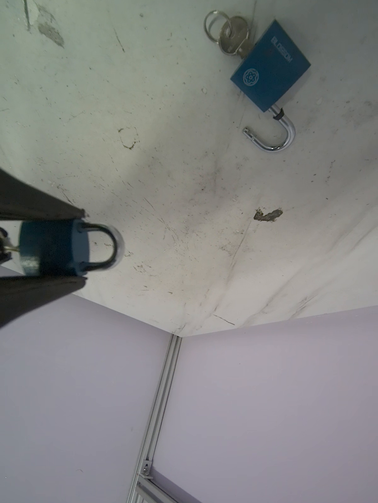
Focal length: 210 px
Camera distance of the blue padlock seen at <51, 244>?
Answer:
Around 8 centimeters.
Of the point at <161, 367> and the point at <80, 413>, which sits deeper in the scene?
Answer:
I'd go with the point at <161, 367>.
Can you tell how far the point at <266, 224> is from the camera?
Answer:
The depth is 27 centimeters.
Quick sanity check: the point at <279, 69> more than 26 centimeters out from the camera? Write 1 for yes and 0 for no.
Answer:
0
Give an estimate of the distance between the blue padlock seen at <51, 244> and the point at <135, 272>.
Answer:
Somewhere around 38 centimeters.
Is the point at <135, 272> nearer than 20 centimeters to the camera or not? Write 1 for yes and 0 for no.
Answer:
0
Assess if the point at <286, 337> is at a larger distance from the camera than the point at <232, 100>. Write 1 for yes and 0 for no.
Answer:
1
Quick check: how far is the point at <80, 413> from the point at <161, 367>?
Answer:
Close to 25 centimeters.
